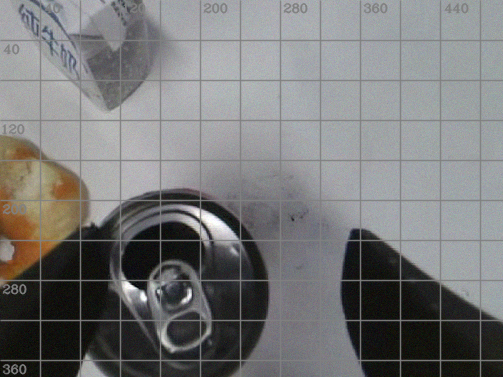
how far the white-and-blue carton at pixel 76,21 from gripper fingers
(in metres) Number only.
0.123
